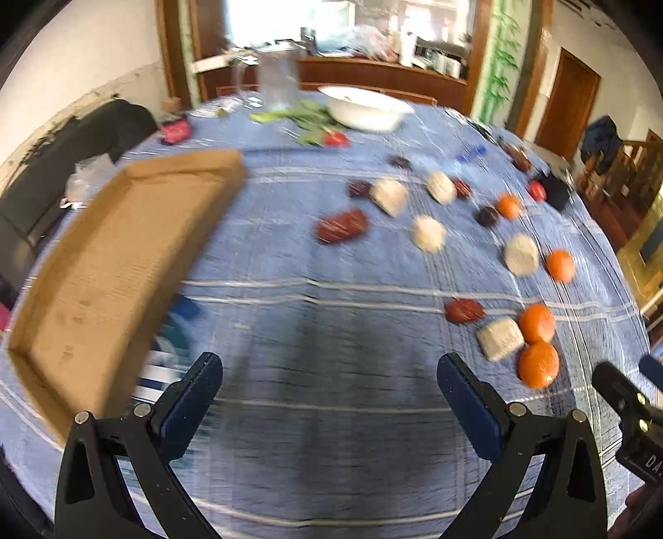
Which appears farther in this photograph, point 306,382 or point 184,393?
point 306,382

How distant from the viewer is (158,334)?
14.7 centimetres

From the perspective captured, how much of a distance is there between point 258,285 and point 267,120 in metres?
0.363

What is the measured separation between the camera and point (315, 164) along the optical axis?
280mm

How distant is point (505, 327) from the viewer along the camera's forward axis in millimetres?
137

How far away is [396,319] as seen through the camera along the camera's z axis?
0.551 ft

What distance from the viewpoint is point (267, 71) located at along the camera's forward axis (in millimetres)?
331

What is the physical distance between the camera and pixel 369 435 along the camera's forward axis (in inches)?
4.80

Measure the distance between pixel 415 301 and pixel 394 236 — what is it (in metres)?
0.066

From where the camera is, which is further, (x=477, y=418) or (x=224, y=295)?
(x=224, y=295)

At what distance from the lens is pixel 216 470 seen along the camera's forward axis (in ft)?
0.338

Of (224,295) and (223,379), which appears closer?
(223,379)

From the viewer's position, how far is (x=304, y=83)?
77.6cm

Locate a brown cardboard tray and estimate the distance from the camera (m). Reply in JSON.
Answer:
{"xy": [116, 265], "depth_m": 0.185}

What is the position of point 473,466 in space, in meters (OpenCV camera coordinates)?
(0.086, 0.113, 0.104)

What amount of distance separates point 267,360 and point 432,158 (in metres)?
0.322

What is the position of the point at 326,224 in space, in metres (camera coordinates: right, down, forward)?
(-0.003, -0.043, 0.198)

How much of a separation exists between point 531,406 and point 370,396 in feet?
0.407
